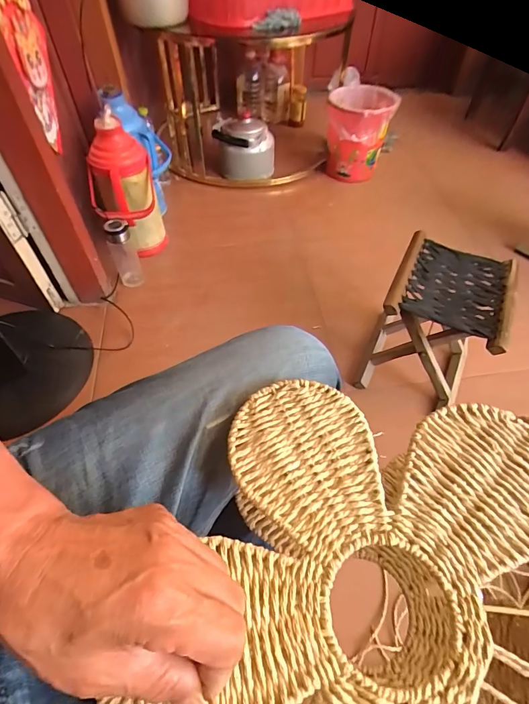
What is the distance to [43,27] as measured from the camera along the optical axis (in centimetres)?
92.4

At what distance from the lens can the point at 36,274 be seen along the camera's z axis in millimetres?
939

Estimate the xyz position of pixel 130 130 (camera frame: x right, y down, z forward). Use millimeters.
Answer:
(-377, -625, 1053)

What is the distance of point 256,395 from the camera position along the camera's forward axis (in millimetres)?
325

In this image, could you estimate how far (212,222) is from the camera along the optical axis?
123.1 cm

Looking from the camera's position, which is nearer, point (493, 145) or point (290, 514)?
point (290, 514)

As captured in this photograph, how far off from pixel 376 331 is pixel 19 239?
2.919 ft

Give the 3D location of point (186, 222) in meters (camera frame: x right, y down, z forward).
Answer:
(-0.251, -0.418, 1.210)

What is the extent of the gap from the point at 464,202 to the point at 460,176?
0.105 meters

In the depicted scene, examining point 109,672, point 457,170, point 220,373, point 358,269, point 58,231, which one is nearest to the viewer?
point 109,672

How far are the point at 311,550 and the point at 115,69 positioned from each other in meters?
1.420

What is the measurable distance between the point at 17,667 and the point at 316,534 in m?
0.205

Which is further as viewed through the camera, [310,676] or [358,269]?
[358,269]

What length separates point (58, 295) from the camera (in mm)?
995

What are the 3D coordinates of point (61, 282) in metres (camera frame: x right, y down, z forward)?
(-0.537, -0.184, 0.988)

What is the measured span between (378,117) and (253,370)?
1260 mm

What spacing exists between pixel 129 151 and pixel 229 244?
1.263 ft

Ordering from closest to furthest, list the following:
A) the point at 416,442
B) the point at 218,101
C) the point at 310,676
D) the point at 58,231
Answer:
the point at 310,676 < the point at 416,442 < the point at 58,231 < the point at 218,101

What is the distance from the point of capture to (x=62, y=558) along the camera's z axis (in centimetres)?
19.6

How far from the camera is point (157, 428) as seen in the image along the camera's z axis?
334 mm

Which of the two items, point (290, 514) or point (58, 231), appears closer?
point (290, 514)

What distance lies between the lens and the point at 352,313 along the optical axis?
1.072m

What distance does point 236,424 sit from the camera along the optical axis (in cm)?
31.4
